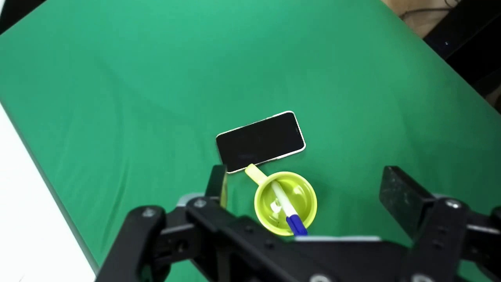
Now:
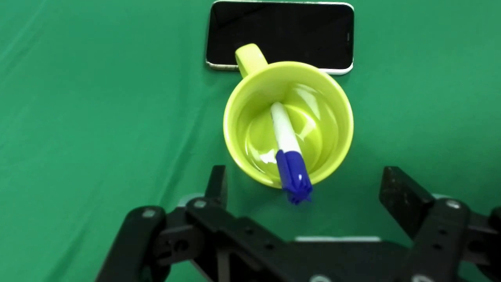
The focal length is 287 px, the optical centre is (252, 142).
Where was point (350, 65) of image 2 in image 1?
[304, 144]
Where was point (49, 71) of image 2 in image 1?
hidden
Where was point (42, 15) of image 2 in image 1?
[118, 178]
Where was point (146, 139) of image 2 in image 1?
hidden
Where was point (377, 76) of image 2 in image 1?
[320, 144]
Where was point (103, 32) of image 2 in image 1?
[158, 175]
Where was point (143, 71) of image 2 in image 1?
[191, 189]
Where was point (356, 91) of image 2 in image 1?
[312, 156]
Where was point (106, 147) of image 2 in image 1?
hidden
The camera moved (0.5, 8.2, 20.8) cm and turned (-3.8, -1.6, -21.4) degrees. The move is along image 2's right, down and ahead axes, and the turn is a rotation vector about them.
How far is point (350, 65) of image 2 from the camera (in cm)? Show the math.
Match in image 1: (304, 144)
Lens distortion: small
Without the rotation = (304, 144) rotated by (3.8, 1.6, 21.4) degrees = (311, 146)
Disparity in y = 146 - 65 = 81 px
Pixels from centre = 146 - 142 = 4 px
Depth = (focal length · move down - pixels from centre · move ahead) / disparity = (287 · 8.2 - 4 · 20.8) / 81 = (2353.4 - 83.2) / 81 = 2270.2 / 81 = 28.0 cm
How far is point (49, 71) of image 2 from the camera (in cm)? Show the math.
Match in image 1: hidden, so can't triangulate
Estimated depth ≈ 30.9 cm
